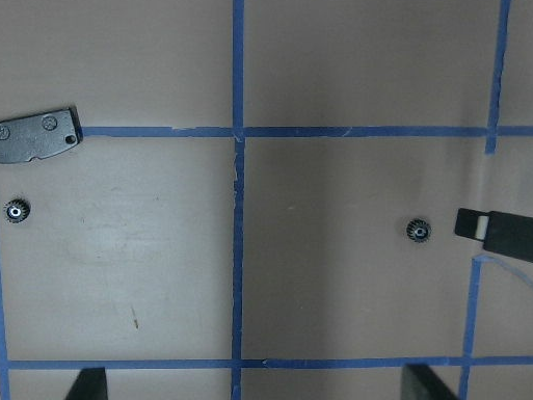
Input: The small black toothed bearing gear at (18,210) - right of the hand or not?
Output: no
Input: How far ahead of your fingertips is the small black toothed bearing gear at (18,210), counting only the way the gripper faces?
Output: The small black toothed bearing gear at (18,210): 30.2 cm.
